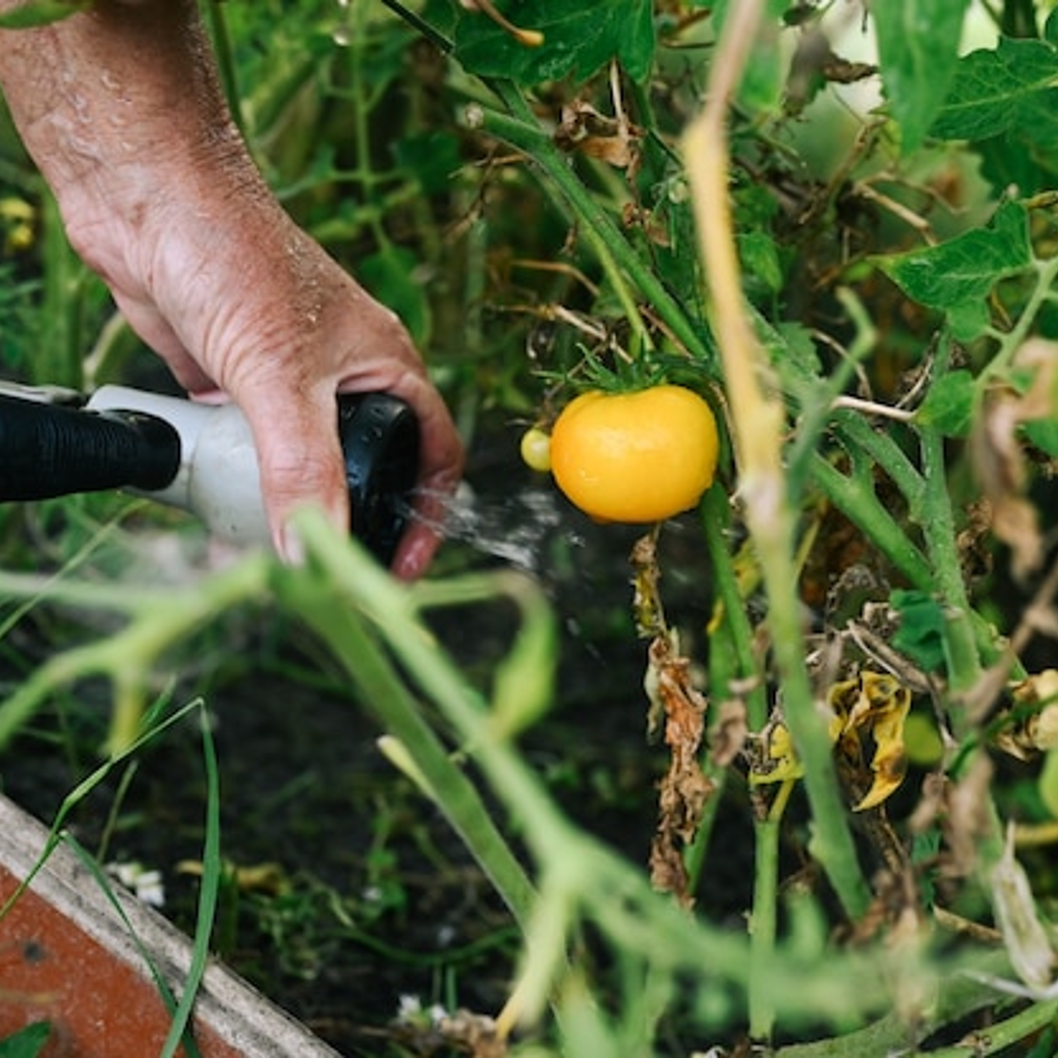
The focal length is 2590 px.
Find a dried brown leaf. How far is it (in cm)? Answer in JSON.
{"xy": [680, 769], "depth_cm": 98.6}
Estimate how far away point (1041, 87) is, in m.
0.958
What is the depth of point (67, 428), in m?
1.053
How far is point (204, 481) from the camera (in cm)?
113.4
